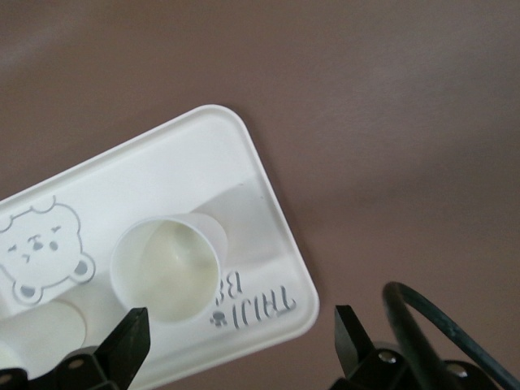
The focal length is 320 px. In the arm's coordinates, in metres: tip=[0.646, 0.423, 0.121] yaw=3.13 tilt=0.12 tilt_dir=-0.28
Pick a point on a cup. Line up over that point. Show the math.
Cup: pixel (166, 257)
Going straight down, the gripper lands at: (264, 249)
Gap right in the picture: about -0.089 m
Gap up in the picture: about -0.007 m
Picture right, in the arm's axes = (cos(yaw), sin(yaw)) = (cos(3.13), sin(3.13)) = (-1.000, 0.012)
Picture up, in the arm's axes = (-sin(yaw), cos(yaw)) = (-0.012, -1.000)
Move = gap right * picture right + gap up * picture up = -0.089 * (-1.000, 0.012) + (-0.007) * (-0.012, -1.000) = (0.089, 0.006) m
Target = tip + move = (0.646, 0.423) + (0.089, 0.006) = (0.735, 0.429) m
Distance to move = sqrt(0.089^2 + 0.006^2) = 0.089 m
Already lined up (within 0.02 m)? 0.089 >= 0.02, so no
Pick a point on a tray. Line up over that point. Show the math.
Tray: pixel (197, 162)
Going straight down, the gripper lands at: (264, 249)
Gap right in the picture: about -0.060 m
Gap up in the picture: about 0.079 m
Picture right, in the arm's axes = (cos(yaw), sin(yaw)) = (cos(3.13), sin(3.13)) = (-1.000, 0.012)
Picture up, in the arm's axes = (-sin(yaw), cos(yaw)) = (-0.012, -1.000)
Move = gap right * picture right + gap up * picture up = -0.060 * (-1.000, 0.012) + 0.079 * (-0.012, -1.000) = (0.059, -0.080) m
Target = tip + move = (0.646, 0.423) + (0.059, -0.080) = (0.705, 0.343) m
Distance to move = sqrt(0.059^2 + (-0.080)^2) = 0.099 m
Already lined up (within 0.02 m)? 0.099 >= 0.02, so no
